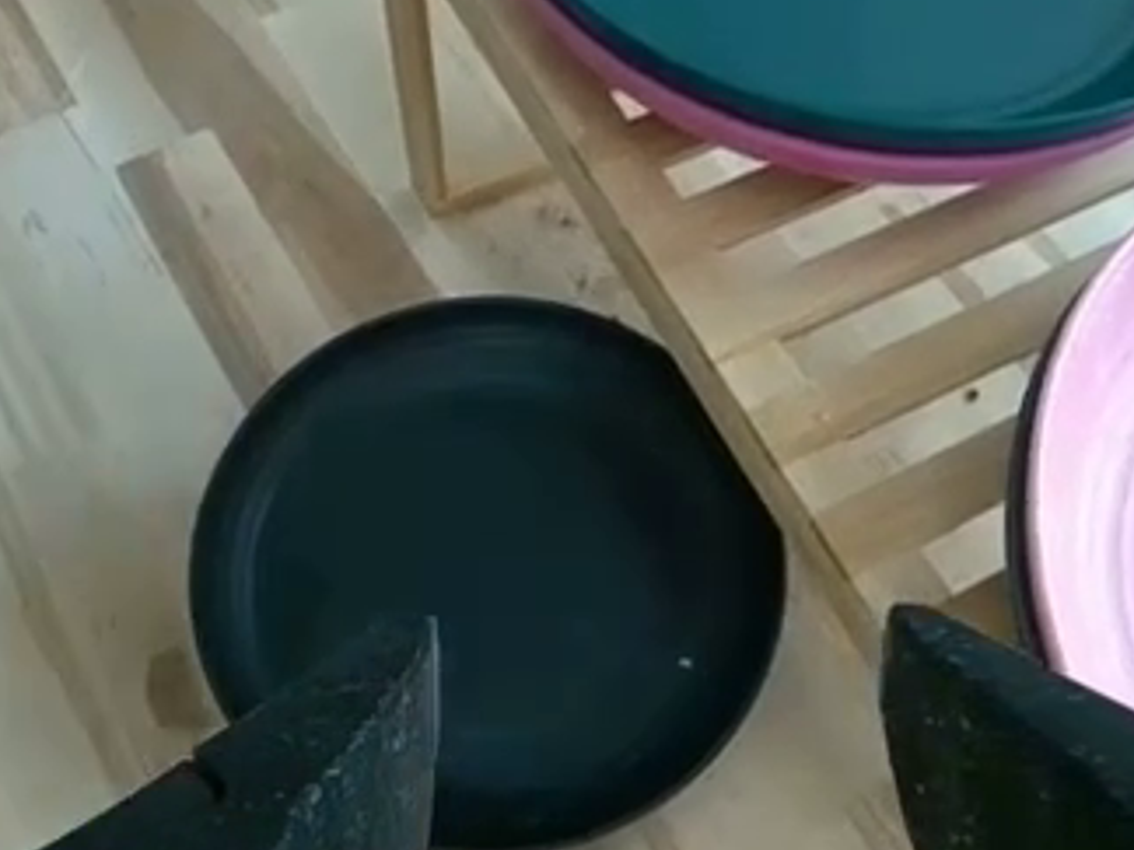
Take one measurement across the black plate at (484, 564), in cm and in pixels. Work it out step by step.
True size ≈ 19.9 cm
Edges: (254, 408), (738, 722)
Size in pixels = √((738 − 254)² + (722 − 408)²) = 577 px
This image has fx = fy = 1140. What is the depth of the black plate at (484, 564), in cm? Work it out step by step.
Depth = focal length × true size / size in pixels = 1140 × 19.9 / 577 = 39.3 cm
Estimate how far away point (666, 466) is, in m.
0.417
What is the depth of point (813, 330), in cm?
25.2
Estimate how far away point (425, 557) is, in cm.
40.1
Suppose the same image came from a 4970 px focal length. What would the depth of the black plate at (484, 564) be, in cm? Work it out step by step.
Depth = focal length × true size / size in pixels = 4970 × 19.9 / 577 = 171.4 cm
